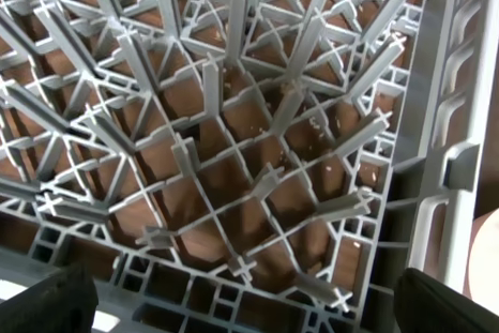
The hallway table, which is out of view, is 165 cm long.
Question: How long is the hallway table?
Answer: 165 cm long.

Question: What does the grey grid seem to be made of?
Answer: It seems to be made of moulded plastic.

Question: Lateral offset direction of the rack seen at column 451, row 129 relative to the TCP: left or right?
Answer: Relative to my fingers, the rack seen at column 451, row 129 is on my right.

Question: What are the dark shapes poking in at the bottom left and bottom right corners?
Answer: They look like the tips of the gripper's fingers.

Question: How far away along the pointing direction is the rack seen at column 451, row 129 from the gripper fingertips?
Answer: The approach-axis offset between the TCP and the rack seen at column 451, row 129 is 14.1 cm.

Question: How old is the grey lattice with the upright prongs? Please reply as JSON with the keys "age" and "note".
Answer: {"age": null, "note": "The photo can't show how old it is."}

